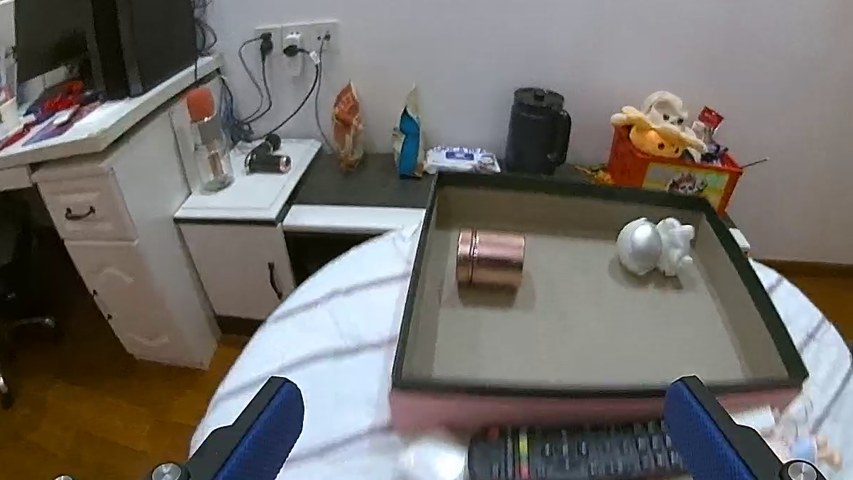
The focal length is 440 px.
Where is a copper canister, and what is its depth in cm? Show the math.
Pixel: (490, 258)
Opposite edges: (455, 259), (523, 264)
Span in the image = √((523 - 455)² + (264 - 259)²) = 68 px
True span ≈ 5.5 cm
Depth = focal length · true span / span in the image = 440 · 5.5 / 68 = 35.6 cm
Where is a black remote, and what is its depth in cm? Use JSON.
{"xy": [572, 456], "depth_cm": 22.1}
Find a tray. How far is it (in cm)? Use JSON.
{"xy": [767, 334], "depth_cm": 28.5}
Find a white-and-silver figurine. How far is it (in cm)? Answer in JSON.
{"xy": [653, 246], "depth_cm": 37.0}
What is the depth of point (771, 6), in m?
0.917
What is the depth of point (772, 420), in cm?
22.7
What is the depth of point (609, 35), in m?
1.022
